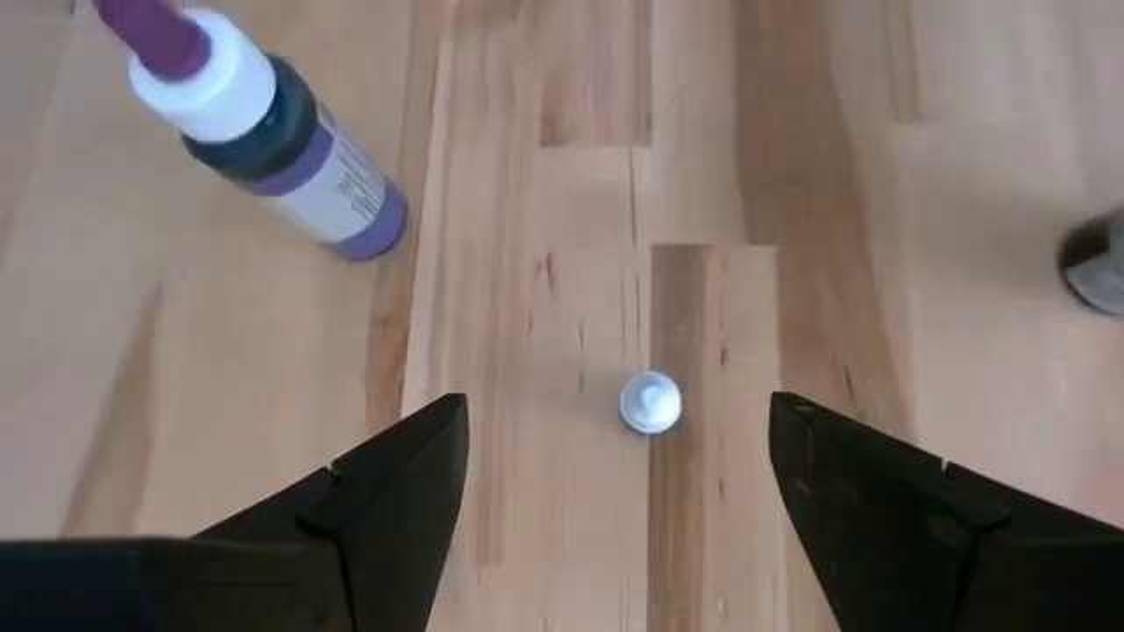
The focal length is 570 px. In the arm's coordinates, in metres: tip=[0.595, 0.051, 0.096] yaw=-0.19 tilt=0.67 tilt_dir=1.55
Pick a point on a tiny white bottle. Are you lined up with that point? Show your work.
Tiny white bottle: pixel (650, 404)
Where the gripper would land, going straight down: (638, 449)
Gap right in the picture ≈ 0.004 m
Gap up in the picture ≈ 0.009 m
Picture right, in the arm's axes = (cos(yaw), sin(yaw)) = (cos(-0.19), sin(-0.19)) = (0.982, -0.189)
Picture up, in the arm's axes = (-sin(yaw), cos(yaw)) = (0.189, 0.982)
Move = gap right * picture right + gap up * picture up = 0.004 * (0.982, -0.189) + 0.009 * (0.189, 0.982) = (0.006, 0.008) m
New position = tip + move = (0.595, 0.051) + (0.006, 0.008) = (0.601, 0.059) m
Distance to move = sqrt(0.006^2 + 0.008^2) = 0.010 m
Lined up (within 0.02 m)? 0.010 < 0.02, so yes
